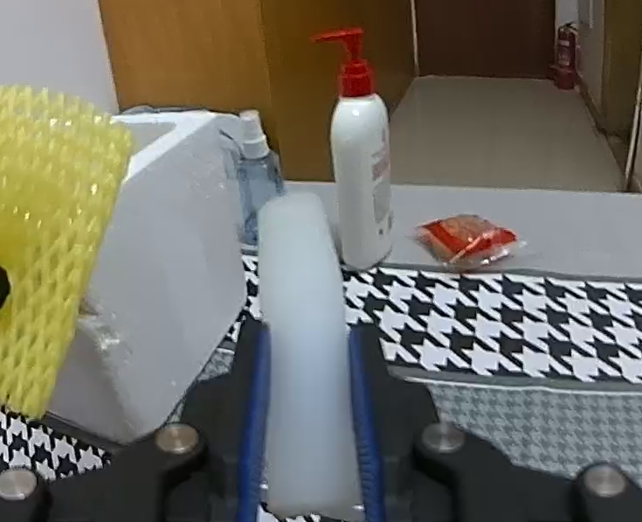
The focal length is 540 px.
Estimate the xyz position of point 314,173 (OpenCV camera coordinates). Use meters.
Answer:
(-0.025, -0.316, 1.926)

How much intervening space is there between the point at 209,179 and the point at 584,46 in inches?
133.72

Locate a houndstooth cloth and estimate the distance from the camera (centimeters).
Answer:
(569, 303), 39.1 centimeters

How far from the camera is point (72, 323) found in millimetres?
171

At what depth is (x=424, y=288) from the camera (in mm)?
435

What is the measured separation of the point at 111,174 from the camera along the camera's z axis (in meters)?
0.182

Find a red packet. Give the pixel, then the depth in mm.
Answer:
(469, 240), 446 mm

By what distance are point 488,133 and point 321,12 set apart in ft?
4.167

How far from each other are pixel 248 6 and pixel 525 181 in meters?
1.418

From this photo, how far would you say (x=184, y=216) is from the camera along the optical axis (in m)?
0.335

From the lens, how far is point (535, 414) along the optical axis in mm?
308

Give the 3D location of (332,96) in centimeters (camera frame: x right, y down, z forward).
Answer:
(4.7, -64.9, 205.6)

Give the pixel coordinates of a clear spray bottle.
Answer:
(259, 172)

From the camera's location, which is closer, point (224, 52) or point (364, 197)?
point (364, 197)

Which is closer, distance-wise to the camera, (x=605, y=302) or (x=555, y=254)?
(x=605, y=302)

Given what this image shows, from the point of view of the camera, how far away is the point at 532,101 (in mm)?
3100

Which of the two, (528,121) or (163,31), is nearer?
(163,31)

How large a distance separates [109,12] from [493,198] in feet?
4.942

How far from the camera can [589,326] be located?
0.367 m

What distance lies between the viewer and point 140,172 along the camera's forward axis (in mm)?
285

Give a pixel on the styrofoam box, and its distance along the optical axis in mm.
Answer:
[168,268], 324 mm
